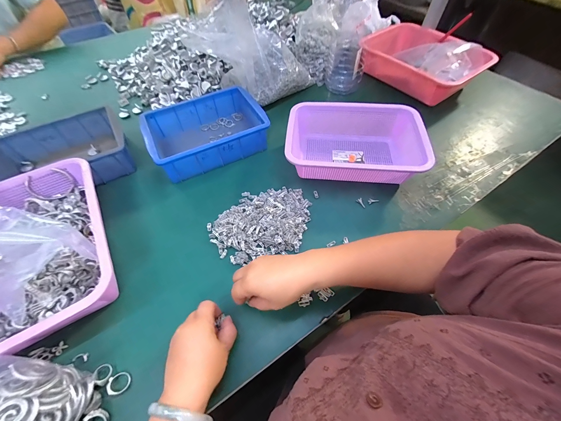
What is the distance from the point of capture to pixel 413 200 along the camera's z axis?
0.467 m

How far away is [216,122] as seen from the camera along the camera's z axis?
60.4cm

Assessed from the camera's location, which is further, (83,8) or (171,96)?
(83,8)

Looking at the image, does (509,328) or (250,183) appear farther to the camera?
(250,183)

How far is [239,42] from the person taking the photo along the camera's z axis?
579mm

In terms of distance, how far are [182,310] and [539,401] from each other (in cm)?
38.7

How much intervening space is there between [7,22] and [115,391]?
118.0 cm

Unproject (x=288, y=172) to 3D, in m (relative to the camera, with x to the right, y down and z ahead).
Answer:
(0.018, -0.079, 0.506)

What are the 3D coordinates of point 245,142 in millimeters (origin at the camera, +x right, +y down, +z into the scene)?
(-74, -145, 513)

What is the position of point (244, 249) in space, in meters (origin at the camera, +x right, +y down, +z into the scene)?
(-0.063, 0.066, 0.412)

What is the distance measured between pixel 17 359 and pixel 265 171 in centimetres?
44.1

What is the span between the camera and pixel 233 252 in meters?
0.411

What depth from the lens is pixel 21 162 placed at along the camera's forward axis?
520 mm

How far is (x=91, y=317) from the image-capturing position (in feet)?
1.190

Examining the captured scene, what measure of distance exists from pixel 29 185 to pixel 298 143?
505 millimetres

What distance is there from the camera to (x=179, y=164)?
0.470m

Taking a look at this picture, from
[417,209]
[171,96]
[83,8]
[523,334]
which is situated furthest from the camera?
[83,8]

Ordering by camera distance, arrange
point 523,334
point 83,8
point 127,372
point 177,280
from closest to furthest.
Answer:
1. point 523,334
2. point 127,372
3. point 177,280
4. point 83,8

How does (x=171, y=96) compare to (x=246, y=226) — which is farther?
(x=171, y=96)

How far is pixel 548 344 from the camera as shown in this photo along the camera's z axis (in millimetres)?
172

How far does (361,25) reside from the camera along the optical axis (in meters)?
0.710

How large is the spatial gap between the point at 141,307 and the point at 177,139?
38.0 cm

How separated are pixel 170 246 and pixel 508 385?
17.47 inches
